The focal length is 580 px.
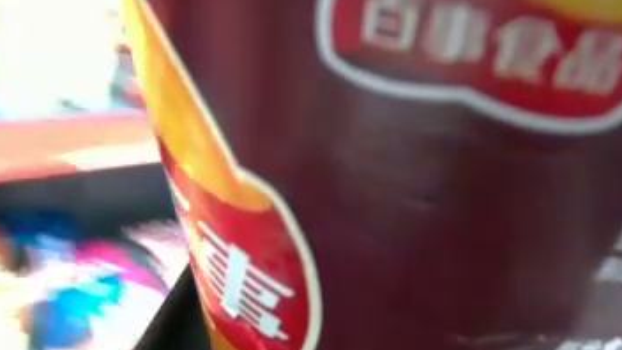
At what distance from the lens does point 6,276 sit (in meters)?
0.697

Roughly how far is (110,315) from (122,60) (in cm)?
33.3

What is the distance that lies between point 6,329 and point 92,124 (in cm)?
27.8

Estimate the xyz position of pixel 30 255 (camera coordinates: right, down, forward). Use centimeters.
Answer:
(-34.7, 10.1, 74.0)

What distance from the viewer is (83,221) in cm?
88.9

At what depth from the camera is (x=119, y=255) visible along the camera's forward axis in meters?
0.897

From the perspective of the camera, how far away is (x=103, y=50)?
0.521 metres

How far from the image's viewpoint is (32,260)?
0.741 meters

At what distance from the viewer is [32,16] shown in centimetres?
46.7

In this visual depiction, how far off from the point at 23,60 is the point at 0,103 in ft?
0.129

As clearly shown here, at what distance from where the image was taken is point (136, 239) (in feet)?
3.086

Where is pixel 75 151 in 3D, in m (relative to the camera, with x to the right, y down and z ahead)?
(-0.203, -0.019, 0.520)

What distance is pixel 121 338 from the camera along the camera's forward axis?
760 millimetres

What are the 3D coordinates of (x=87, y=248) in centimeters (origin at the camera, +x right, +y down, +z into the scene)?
(-33.3, 11.1, 88.6)

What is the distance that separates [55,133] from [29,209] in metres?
0.355

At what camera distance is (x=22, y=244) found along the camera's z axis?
739 mm
